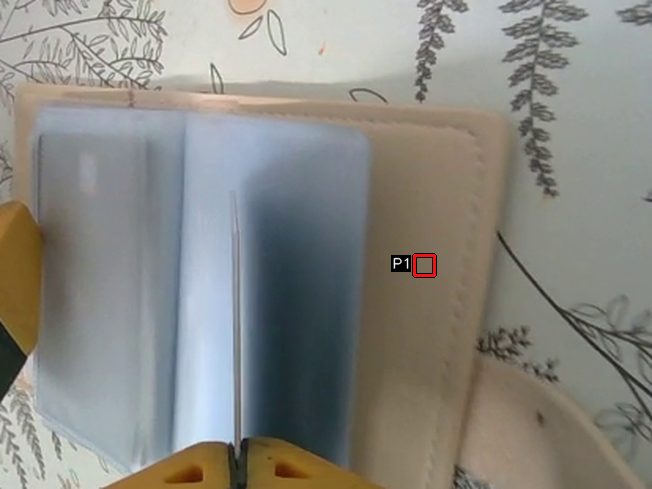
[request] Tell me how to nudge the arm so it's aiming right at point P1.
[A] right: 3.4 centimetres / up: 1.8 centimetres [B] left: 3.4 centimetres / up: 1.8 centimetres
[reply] [A]
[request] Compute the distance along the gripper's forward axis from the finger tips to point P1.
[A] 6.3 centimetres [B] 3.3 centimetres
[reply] [B]
